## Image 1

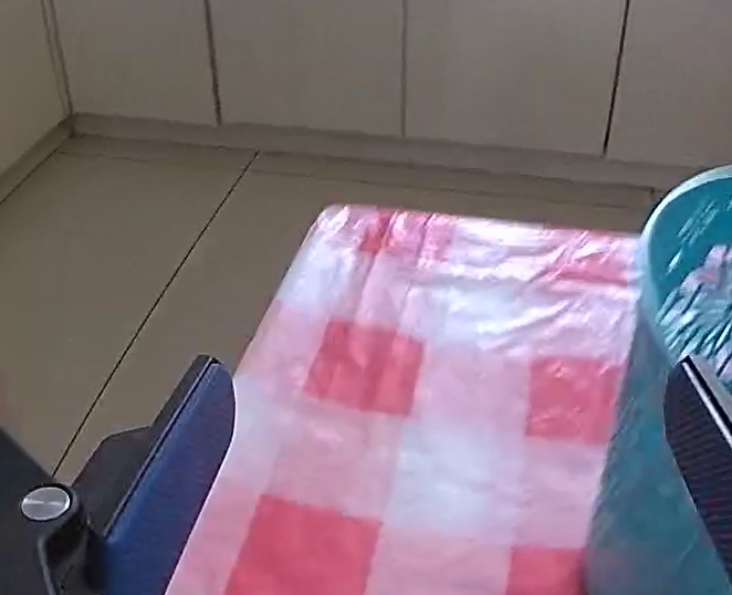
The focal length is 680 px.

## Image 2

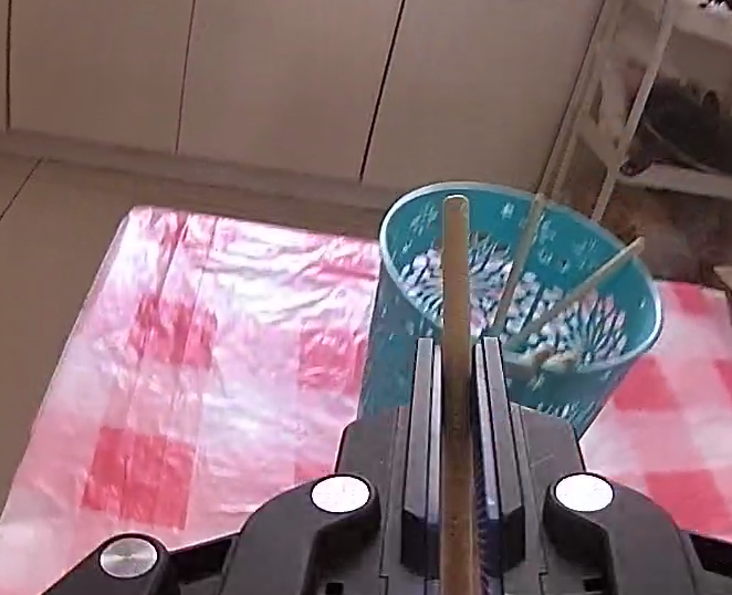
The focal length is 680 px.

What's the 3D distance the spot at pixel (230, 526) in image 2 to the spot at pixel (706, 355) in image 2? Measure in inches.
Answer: 16.0 inches
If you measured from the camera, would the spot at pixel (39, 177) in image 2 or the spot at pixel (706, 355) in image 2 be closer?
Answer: the spot at pixel (706, 355) in image 2
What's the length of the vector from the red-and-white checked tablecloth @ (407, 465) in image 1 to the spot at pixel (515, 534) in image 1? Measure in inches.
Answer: 2.3 inches
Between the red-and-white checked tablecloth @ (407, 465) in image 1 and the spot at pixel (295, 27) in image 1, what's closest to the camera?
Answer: the red-and-white checked tablecloth @ (407, 465) in image 1
